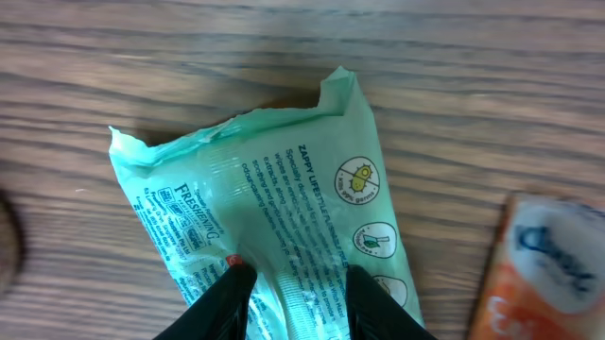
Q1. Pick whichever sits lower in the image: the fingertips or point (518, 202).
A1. The fingertips are lower in the image.

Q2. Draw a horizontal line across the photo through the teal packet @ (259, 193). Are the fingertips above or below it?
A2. In the photo, the fingertips are below the teal packet @ (259, 193).

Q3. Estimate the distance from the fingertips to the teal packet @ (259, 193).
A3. The fingertips are 3.0 cm from the teal packet @ (259, 193).

